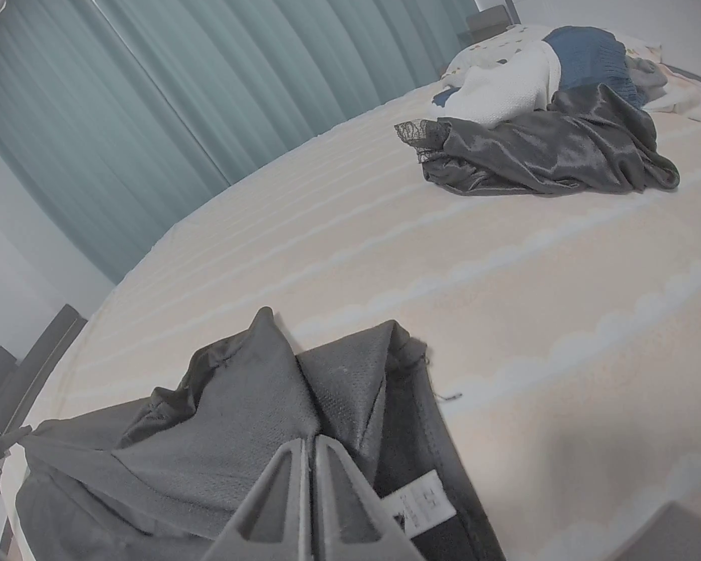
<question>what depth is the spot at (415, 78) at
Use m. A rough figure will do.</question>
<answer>1.25 m.</answer>
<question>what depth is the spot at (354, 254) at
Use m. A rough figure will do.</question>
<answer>0.24 m.</answer>
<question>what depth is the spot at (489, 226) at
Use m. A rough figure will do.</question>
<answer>0.19 m.</answer>
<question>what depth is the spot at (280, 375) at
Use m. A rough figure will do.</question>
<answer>0.14 m.</answer>
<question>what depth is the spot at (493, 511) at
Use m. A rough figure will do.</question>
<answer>0.07 m.</answer>
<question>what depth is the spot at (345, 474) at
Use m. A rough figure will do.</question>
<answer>0.06 m.</answer>
